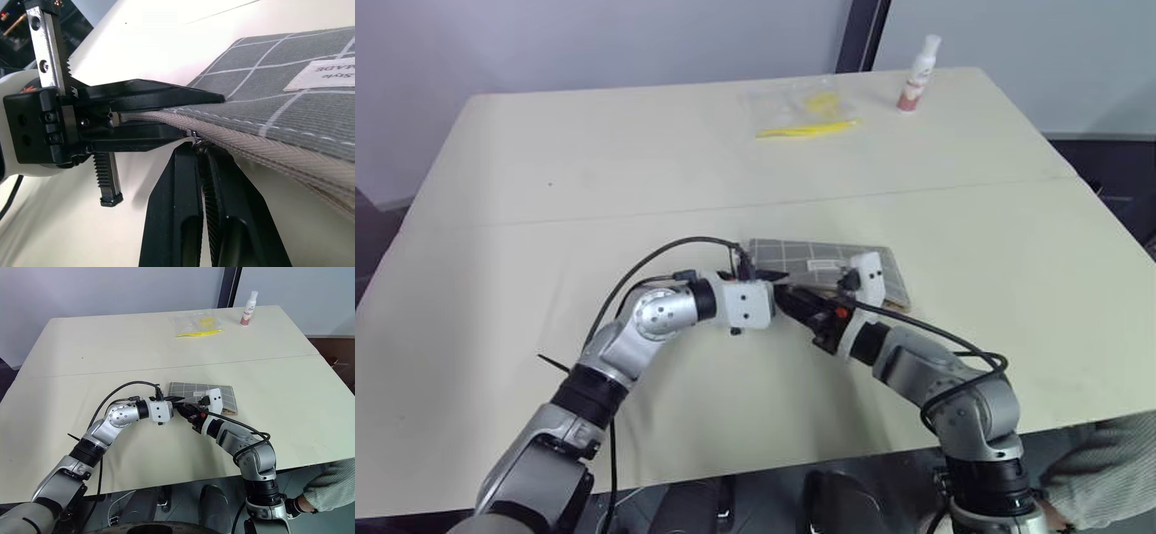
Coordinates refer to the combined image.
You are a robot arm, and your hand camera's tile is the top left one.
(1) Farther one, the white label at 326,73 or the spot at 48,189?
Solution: The spot at 48,189.
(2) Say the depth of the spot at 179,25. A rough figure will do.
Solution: Maybe 12 inches.
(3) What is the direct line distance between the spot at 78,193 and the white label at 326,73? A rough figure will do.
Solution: Roughly 8 inches in a straight line.
